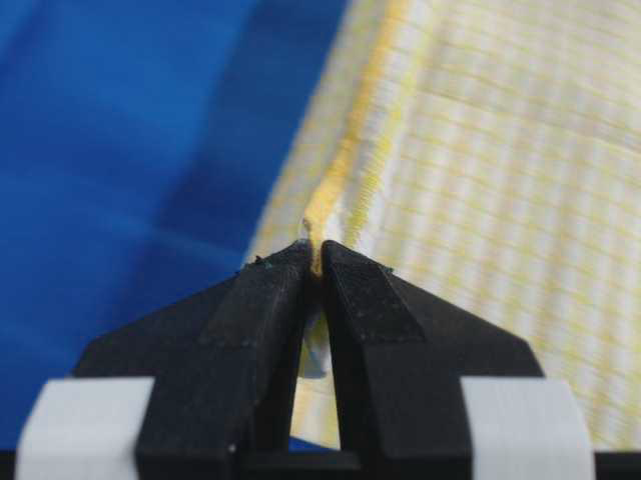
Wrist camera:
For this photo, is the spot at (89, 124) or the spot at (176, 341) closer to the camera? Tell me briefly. Should be the spot at (176, 341).
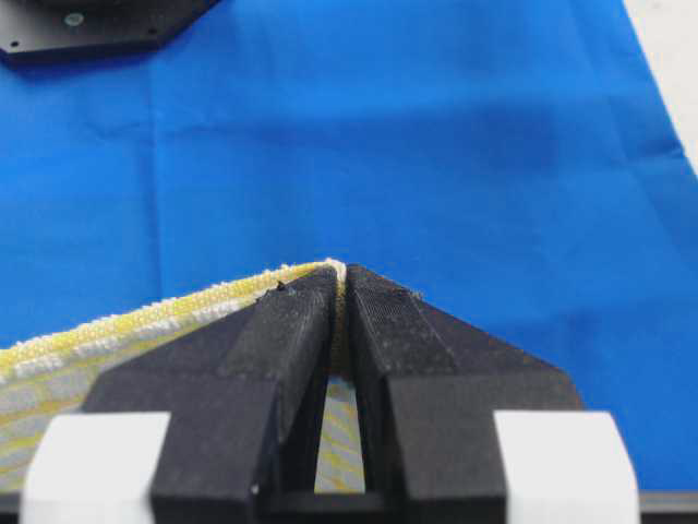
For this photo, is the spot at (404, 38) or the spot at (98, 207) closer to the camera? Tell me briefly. Should be the spot at (98, 207).
